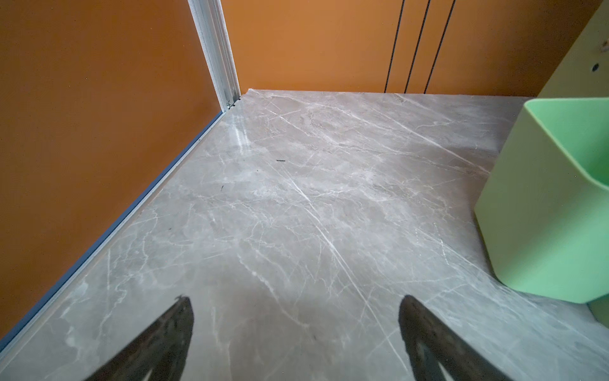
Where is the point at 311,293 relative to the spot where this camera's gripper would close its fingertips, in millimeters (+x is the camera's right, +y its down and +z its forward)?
(11, 31, 78)

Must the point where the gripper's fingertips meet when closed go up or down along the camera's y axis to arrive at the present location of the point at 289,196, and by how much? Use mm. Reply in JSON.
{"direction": "up", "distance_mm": 41}

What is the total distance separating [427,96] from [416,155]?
0.18 meters

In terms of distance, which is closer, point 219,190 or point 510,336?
point 510,336

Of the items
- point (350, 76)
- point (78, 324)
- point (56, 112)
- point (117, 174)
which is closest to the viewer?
point (78, 324)

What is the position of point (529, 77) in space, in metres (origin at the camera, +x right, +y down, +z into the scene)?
(0.405, -0.178, 0.371)

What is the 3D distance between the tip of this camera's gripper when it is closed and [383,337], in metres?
0.10

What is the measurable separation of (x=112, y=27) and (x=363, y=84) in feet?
1.31

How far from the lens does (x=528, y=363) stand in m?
0.14

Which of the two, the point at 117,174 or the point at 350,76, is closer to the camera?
the point at 117,174

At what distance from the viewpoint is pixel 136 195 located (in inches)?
10.70

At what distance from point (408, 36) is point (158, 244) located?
476mm

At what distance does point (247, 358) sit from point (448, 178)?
0.26 metres

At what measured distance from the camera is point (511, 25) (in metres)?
0.34

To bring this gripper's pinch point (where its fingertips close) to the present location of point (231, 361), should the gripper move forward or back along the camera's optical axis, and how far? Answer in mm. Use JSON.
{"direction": "forward", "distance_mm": 52}

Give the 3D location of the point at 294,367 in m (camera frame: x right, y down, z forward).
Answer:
(-0.002, 0.113, 0.142)

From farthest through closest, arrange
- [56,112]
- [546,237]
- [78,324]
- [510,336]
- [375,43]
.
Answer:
1. [375,43]
2. [56,112]
3. [78,324]
4. [510,336]
5. [546,237]

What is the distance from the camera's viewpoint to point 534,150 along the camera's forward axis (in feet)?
0.43

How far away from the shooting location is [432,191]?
0.24 metres

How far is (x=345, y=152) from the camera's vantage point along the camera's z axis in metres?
0.30

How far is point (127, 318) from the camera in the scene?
17.1cm

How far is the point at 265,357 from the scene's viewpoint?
0.15 meters

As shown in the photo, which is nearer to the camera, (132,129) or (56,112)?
(56,112)

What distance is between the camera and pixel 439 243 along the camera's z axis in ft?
0.64

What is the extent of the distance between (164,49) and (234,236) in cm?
29.1

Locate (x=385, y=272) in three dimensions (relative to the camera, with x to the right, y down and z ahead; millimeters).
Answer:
(74, 68, 181)

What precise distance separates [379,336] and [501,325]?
0.09 m
